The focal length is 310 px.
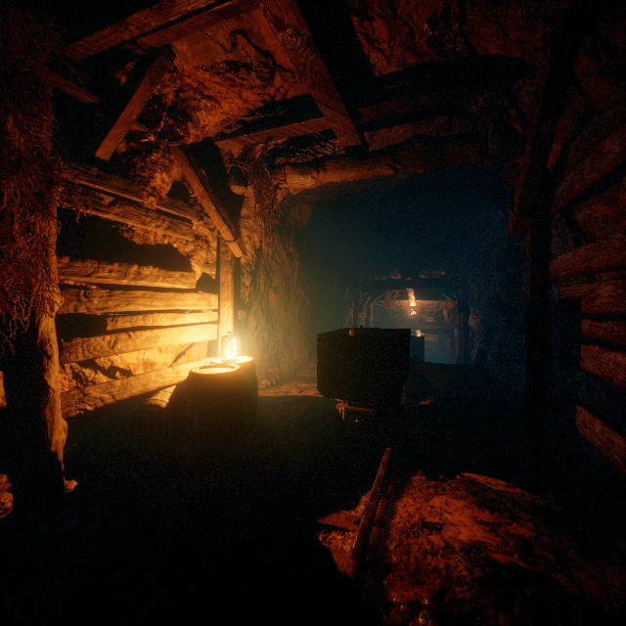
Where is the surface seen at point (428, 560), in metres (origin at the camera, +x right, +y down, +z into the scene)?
(0.78, 1.68, 2.12)

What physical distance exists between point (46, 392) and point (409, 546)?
9.97 ft

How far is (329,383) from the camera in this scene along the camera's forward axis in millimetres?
3844

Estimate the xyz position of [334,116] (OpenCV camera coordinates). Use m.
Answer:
(0.24, -2.25, 3.60)

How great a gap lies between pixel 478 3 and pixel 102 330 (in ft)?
15.9

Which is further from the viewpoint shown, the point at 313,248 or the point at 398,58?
the point at 313,248

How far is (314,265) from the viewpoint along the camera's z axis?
10047mm

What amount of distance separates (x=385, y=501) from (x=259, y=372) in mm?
4893

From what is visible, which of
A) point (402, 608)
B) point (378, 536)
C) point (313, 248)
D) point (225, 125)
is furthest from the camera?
point (313, 248)

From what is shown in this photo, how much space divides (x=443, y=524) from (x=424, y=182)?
256 inches

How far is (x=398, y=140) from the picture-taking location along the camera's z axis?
16.2 ft

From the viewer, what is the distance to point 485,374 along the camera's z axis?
6.86 meters

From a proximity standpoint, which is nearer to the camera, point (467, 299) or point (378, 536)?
point (378, 536)

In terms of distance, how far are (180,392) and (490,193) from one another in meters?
6.83

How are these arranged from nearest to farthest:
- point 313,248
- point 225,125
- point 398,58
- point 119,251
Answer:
1. point 398,58
2. point 119,251
3. point 225,125
4. point 313,248

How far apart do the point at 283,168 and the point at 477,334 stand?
10891mm

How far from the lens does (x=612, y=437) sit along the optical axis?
2115mm

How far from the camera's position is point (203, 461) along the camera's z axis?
3.57 m

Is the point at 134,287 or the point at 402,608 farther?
the point at 134,287

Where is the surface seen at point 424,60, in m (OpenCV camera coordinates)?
(1.17, -2.66, 3.29)

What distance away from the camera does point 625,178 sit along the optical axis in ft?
8.40

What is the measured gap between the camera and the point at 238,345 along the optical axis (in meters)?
6.53

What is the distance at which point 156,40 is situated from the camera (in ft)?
9.23
